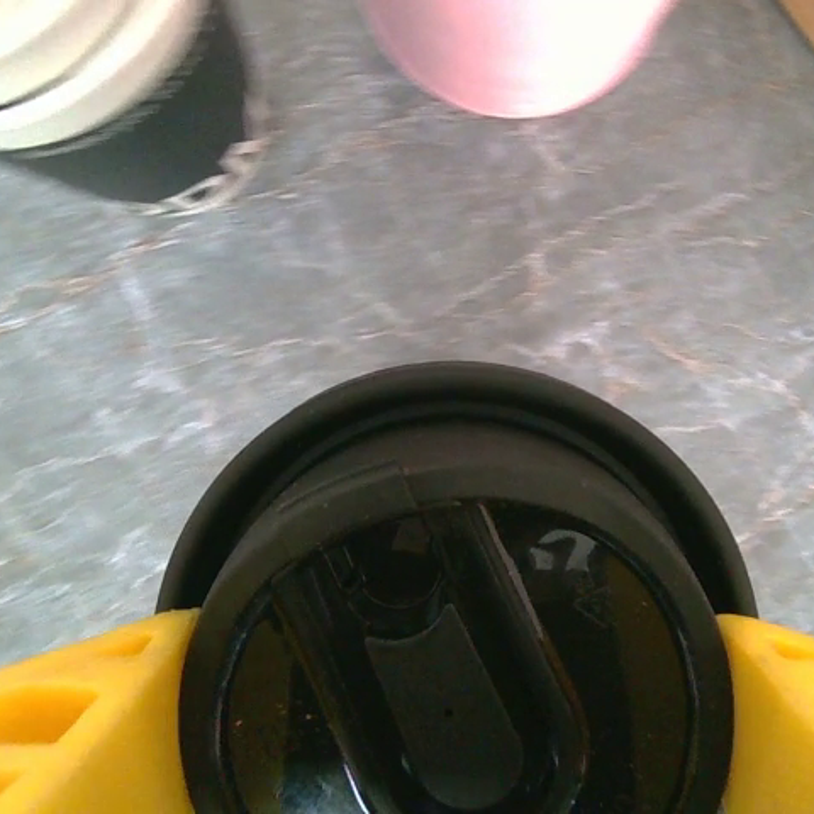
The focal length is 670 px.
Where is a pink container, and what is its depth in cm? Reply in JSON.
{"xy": [496, 58], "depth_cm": 19.0}
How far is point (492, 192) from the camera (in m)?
0.226
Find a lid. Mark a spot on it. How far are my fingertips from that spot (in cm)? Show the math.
Where the fingertips would meet: pixel (465, 650), depth ≈ 9.3 cm
Lid: pixel (458, 619), depth ≈ 8.2 cm
Ahead = object depth - fingertip depth = 8.2 - 9.3 = -1.1 cm
Right of the fingertips ≈ -0.1 cm
Down from the fingertips ≈ -0.8 cm
Total distance = √(ahead² + right² + down²) = √((-1.1)² + (-0.1)² + (-0.8)²) = 1.4 cm
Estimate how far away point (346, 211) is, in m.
0.224
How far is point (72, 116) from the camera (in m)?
0.121
